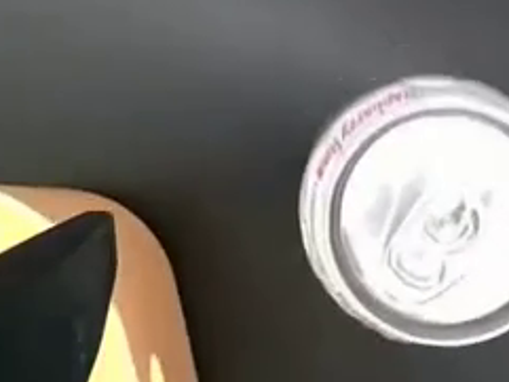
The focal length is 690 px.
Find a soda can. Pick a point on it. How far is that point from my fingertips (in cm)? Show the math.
Where the fingertips would meet: at (350, 241), depth ~ 10.9 cm
Soda can: at (436, 214), depth ~ 15.0 cm
Forward = object depth - fingertip depth = 15.0 - 10.9 = 4.1 cm
Right of the fingertips ~ 2.3 cm
Down from the fingertips ~ 0.1 cm
Total distance = sqrt(forward**2 + right**2 + down**2) = sqrt(4.1**2 + 2.3**2 + 0.1**2) = 4.7 cm
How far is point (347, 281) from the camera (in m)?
0.153
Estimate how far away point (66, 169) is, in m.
0.283
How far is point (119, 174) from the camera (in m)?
0.282
